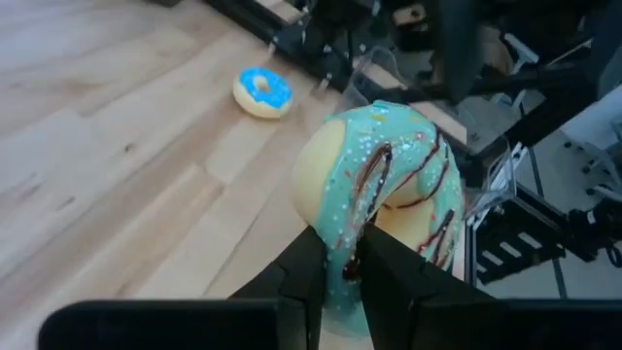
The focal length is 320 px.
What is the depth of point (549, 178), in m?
2.965
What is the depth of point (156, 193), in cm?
30.3
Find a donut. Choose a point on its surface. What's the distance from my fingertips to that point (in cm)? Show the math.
Where the fingertips would meet: at (342, 233), depth ≈ 11.0 cm
Donut: at (262, 90), depth ≈ 42.3 cm
Forward = object depth - fingertip depth = 42.3 - 11.0 = 31.3 cm
Right of the fingertips ≈ -7.8 cm
Down from the fingertips ≈ -13.7 cm
Distance = √(forward² + right² + down²) = √(31.3² + (-7.8)² + (-13.7)²) = 35.0 cm
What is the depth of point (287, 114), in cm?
46.0
